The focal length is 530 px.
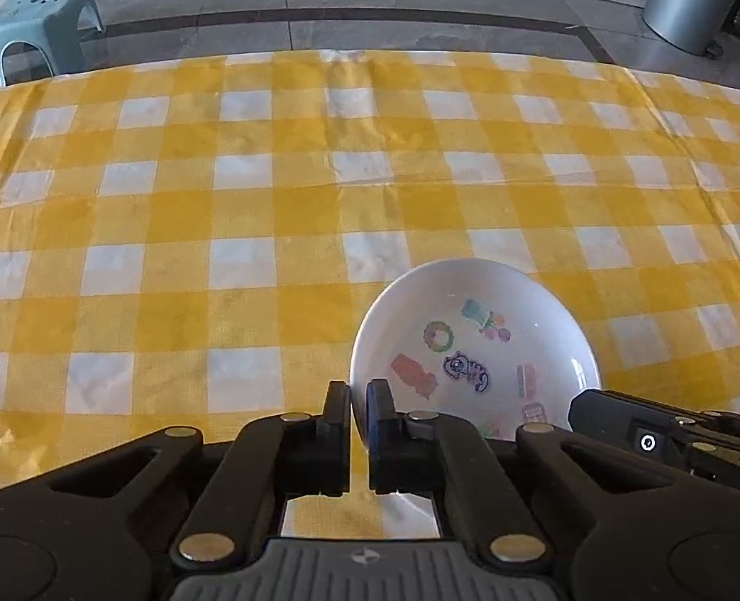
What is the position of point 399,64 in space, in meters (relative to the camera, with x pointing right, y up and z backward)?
(0.019, 0.150, -0.315)

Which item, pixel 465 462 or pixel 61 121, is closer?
pixel 465 462

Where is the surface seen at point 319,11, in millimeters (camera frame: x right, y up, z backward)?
(-107, 618, -1015)

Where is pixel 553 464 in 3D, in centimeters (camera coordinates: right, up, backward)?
(3.1, -2.8, -8.4)

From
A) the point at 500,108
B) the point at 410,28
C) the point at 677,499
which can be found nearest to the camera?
the point at 677,499

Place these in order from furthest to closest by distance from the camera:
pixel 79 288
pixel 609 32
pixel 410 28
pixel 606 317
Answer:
1. pixel 609 32
2. pixel 410 28
3. pixel 606 317
4. pixel 79 288

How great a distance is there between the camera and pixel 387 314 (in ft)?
0.568

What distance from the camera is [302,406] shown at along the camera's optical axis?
198 mm

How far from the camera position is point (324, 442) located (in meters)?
0.106

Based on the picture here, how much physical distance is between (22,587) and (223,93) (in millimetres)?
286

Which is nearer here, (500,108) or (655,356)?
(655,356)

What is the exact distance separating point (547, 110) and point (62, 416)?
316mm

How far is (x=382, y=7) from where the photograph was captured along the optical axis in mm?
1055

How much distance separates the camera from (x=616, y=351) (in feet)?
0.742

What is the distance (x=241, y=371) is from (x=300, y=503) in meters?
0.056

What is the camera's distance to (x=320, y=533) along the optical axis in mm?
175

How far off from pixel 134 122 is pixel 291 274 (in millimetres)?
136

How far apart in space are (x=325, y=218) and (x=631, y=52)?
1.260m

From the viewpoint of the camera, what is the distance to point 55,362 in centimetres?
19.1

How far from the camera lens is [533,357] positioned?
7.32 inches

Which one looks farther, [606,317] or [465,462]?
[606,317]

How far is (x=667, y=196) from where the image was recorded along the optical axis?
28.4 centimetres

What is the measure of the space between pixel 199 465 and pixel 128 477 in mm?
14
